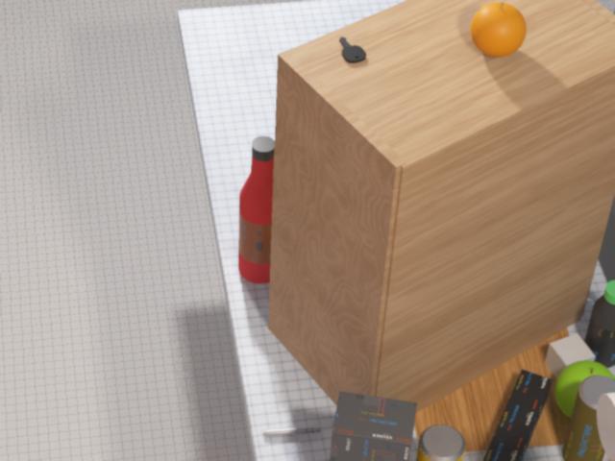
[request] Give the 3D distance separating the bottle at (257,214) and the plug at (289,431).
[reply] That's roughly 0.29 metres.
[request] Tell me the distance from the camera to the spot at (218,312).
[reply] Looks like 3.04 metres.
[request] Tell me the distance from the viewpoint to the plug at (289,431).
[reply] The plug at (289,431) sits about 1.93 metres away.
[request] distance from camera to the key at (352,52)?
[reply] Its depth is about 1.72 metres.
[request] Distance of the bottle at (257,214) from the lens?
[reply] 2.01 metres from the camera.
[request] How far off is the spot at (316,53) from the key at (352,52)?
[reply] It's about 0.04 metres.
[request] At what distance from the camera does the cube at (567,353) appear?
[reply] Close to 1.99 metres.
